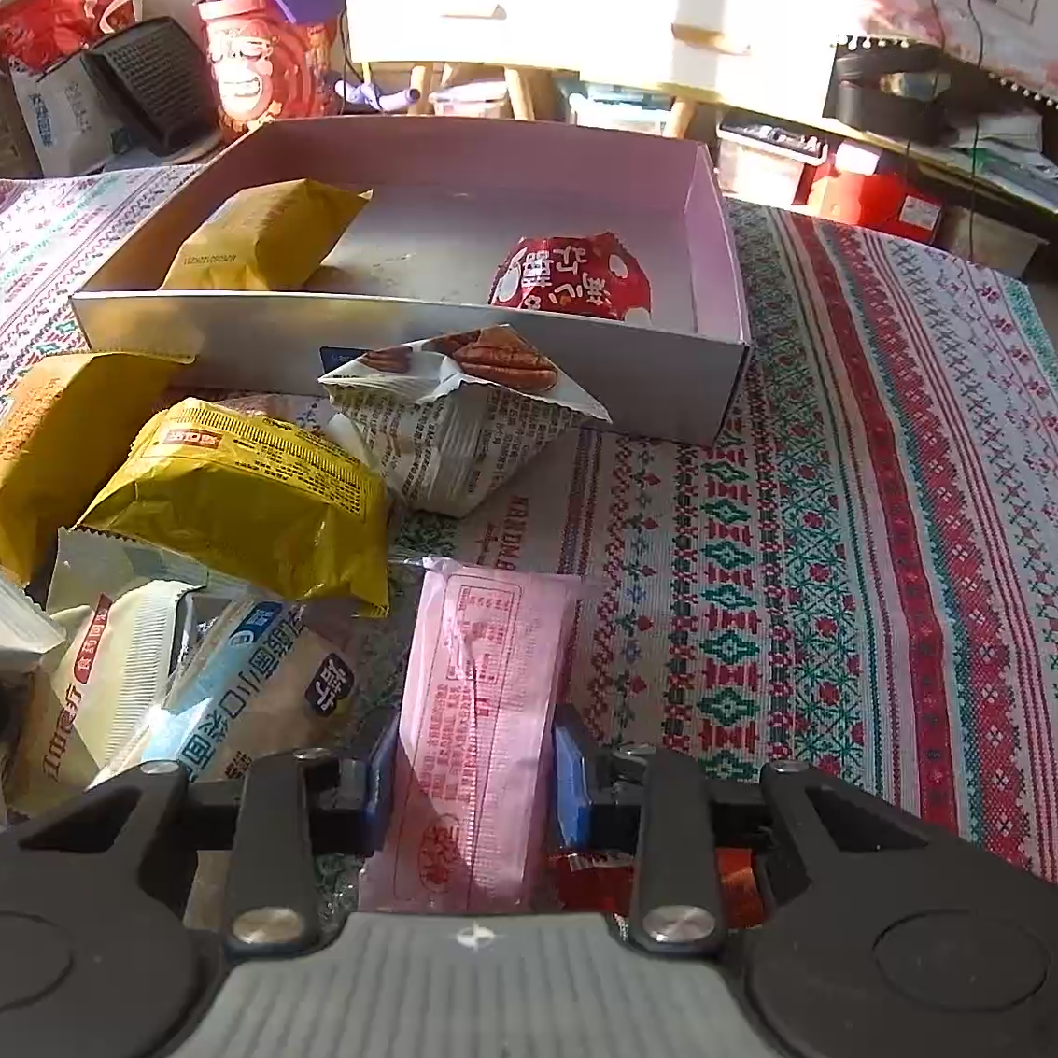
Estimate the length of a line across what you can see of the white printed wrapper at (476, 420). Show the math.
True span: about 4.4 cm
Opposite edges: (423, 340), (512, 475)
Span in pixels = sqrt((512 - 423)^2 + (475 - 340)^2) = 162 px
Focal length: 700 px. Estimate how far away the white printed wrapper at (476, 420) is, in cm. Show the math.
Depth = focal length * true span / span in pixels = 700 * 4.4 / 162 = 19.0 cm
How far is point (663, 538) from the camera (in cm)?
21.1
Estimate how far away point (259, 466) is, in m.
0.165
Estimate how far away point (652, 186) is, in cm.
33.2
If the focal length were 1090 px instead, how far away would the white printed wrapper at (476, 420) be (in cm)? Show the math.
Depth = focal length * true span / span in pixels = 1090 * 4.4 / 162 = 29.6 cm
